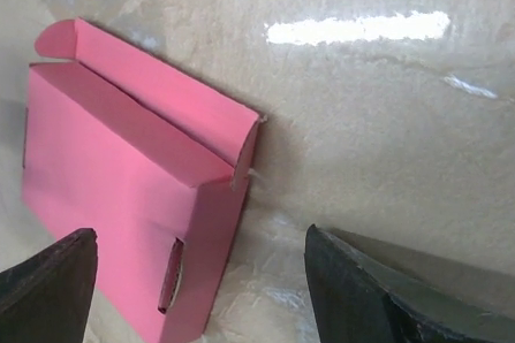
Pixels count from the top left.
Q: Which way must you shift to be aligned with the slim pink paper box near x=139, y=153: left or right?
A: left
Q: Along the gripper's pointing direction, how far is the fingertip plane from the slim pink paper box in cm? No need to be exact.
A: 3
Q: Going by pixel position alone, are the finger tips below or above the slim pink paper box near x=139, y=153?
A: below
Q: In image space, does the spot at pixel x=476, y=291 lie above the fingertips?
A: no
